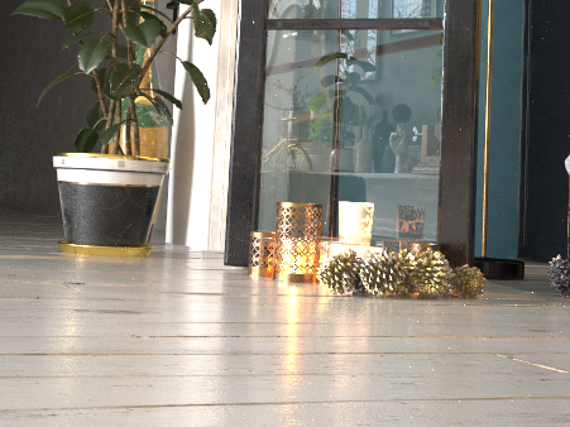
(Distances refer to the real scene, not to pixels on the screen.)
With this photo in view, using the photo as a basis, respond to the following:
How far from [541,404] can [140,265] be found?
72.9 inches

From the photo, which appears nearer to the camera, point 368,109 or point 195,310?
point 195,310

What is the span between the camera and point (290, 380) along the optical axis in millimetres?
1273

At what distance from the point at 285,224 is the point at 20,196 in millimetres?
5439

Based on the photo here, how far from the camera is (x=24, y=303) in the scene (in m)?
1.88

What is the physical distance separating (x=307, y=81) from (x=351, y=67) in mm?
125

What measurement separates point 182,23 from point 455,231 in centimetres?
186

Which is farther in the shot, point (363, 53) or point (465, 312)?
point (363, 53)

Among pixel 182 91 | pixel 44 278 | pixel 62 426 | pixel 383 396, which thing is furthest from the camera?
pixel 182 91

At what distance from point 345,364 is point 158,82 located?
8.98ft

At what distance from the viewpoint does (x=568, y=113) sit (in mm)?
4312

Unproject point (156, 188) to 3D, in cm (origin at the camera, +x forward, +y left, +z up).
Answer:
(335, 39, 7)

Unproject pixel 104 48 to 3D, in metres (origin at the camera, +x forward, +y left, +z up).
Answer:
(3.24, 0.53, 0.48)

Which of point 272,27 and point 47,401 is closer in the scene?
point 47,401

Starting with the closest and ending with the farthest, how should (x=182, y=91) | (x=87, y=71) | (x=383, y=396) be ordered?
1. (x=383, y=396)
2. (x=87, y=71)
3. (x=182, y=91)

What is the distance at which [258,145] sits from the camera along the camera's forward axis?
2974mm

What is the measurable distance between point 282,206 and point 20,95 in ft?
18.5

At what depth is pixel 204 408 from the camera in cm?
109

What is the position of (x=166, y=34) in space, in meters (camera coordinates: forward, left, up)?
(3.35, 0.36, 0.54)

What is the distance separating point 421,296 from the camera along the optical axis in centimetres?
253

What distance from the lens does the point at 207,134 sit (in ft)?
13.1

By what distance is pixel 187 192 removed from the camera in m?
4.15

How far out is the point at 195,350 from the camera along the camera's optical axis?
1.47m
